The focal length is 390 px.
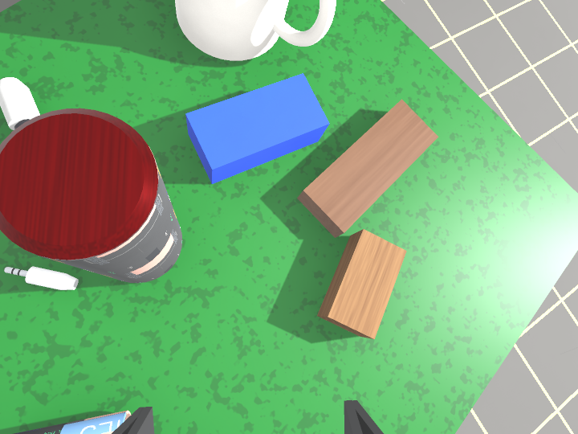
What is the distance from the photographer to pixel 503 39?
35.6 cm

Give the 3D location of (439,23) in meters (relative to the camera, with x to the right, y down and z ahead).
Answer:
(0.133, -0.170, 0.345)

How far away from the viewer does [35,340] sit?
0.760 feet

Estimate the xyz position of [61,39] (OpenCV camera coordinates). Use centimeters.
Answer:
(-16.0, -12.4, 27.5)

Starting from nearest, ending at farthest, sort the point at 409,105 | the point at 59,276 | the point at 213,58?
1. the point at 59,276
2. the point at 213,58
3. the point at 409,105

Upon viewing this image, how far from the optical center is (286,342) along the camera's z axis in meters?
0.259

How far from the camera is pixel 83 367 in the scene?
233mm

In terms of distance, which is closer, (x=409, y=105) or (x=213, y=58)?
(x=213, y=58)

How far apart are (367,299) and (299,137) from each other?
116 millimetres

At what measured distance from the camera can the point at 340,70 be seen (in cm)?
31.4

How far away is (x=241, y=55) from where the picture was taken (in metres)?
0.293

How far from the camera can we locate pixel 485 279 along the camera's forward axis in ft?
0.978

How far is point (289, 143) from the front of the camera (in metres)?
0.267

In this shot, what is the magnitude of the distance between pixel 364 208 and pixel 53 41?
0.247 meters

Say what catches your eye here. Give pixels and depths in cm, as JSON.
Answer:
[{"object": "block", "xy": [362, 284], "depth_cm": 25.1}, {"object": "plug", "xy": [46, 278], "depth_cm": 23.1}, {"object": "can", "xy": [87, 196], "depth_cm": 12.7}]

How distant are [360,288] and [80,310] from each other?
174 mm

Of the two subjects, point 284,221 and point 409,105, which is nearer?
point 284,221

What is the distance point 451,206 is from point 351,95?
118 mm
